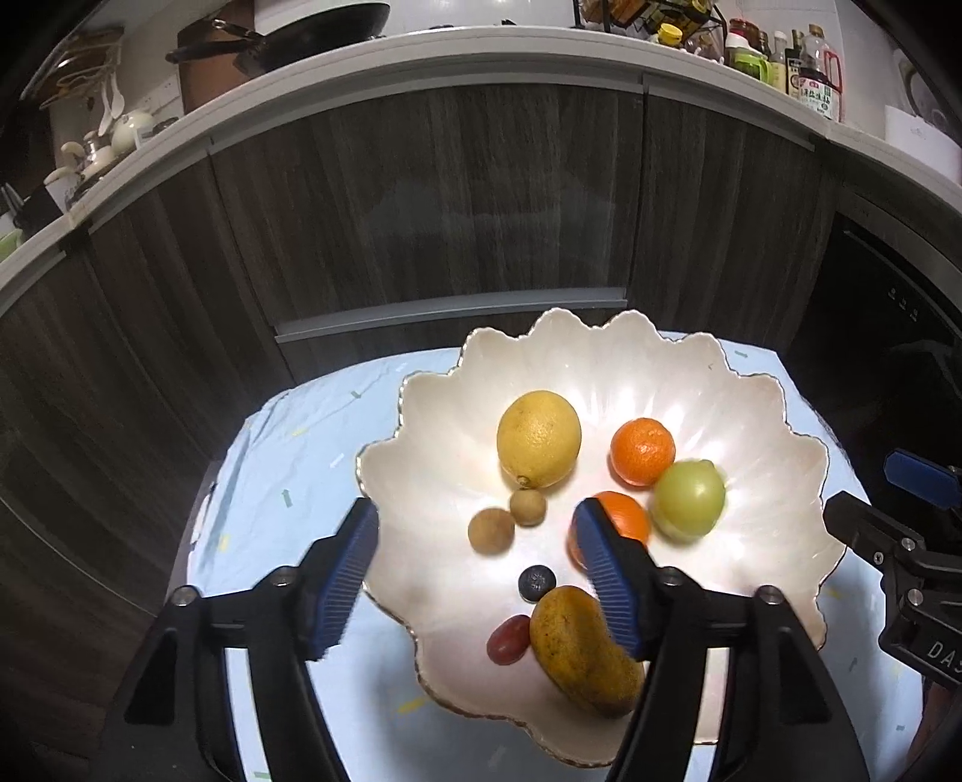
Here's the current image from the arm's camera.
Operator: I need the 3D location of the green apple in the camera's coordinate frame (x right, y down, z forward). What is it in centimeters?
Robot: 11.6, 4.8, 17.4
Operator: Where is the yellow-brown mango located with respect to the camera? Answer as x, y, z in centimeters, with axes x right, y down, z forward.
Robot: 4.5, 10.2, 13.0
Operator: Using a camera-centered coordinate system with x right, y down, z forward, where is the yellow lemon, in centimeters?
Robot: 3.5, 1.6, 20.7
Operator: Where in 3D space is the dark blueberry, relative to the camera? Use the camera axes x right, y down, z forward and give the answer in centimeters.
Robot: 3.2, 9.4, 18.3
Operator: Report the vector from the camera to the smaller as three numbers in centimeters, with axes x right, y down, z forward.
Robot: 3.0, 5.7, 20.8
